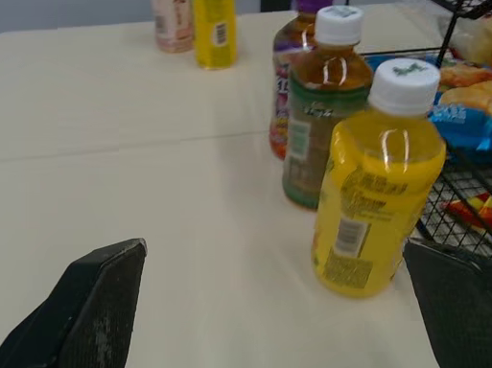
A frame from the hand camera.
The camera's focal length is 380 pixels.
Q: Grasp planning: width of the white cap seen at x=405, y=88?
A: ~30 millimetres.
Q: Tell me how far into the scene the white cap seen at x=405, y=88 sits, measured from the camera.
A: ~177 millimetres.
